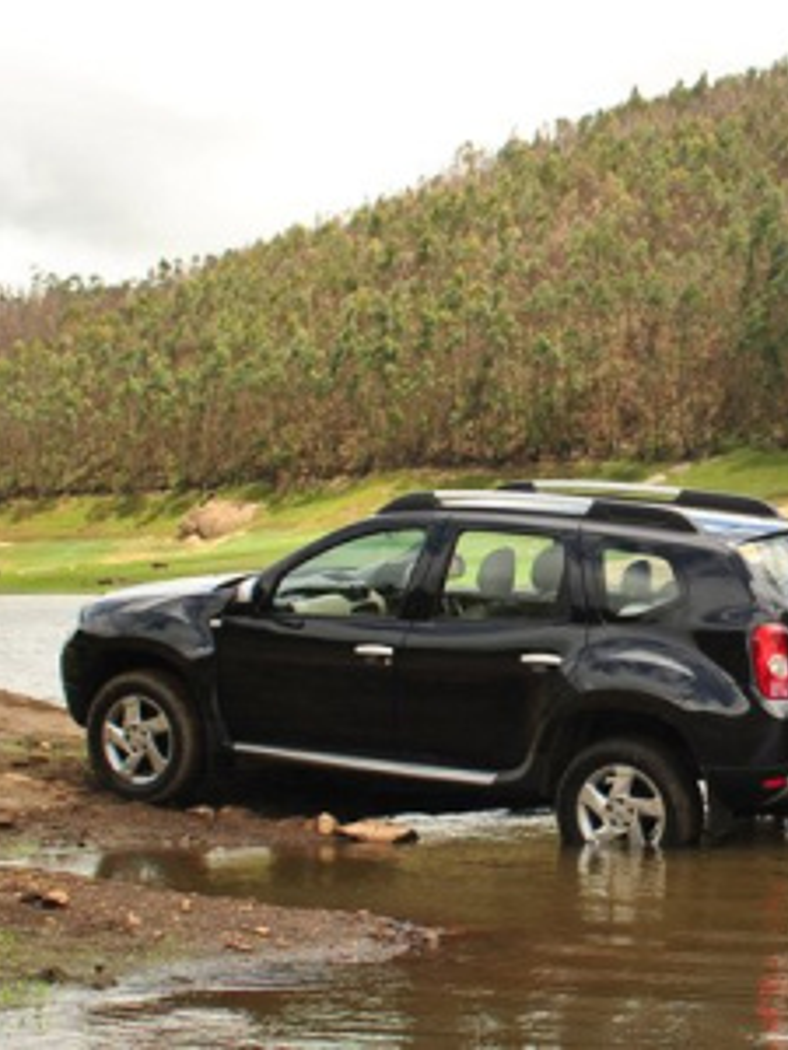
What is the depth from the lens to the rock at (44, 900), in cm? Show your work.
Edges: (18, 898), (71, 899)
Physical size parallel to the image plane: about 23.0 cm
Size in the image = sqrt((71 - 18)^2 + (899 - 898)^2) = 53 px
Focal length: about 1950 px
Distance from the camera = focal length * physical size / size in the image = 1950 * 23.0 / 53 = 846.2 cm
